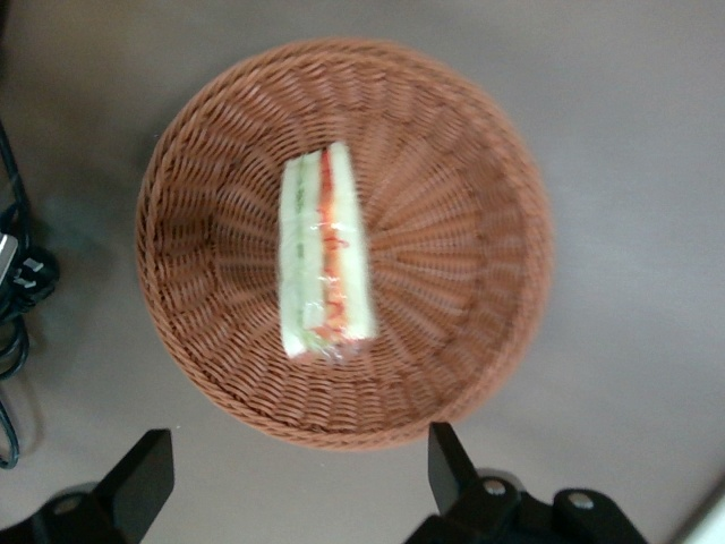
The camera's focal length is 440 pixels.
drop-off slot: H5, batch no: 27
Q1. Depth estimate for the basket seen at 465,260, please. I need it in centimetres.
A1. 34.9cm.

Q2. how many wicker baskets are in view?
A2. There is one wicker basket.

Q3. Work out how far the sandwich seen at 326,255 is from the camera's viewpoint. I need it in centimetres.
A3. 27.5cm.

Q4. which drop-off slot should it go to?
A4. slot H5

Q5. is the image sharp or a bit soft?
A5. It's a bit soft, with fine details slightly blurred.

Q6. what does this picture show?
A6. A wrapped sandwich sits in a round brown wicker basket on a plain grey surface, with black gripper fingers at the bottom and a black cable at the left edge.

Q7. Please give distance of the basket seen at 465,260 from the sandwich seen at 326,255. I need it in centimetres.
A7. 12.7cm.

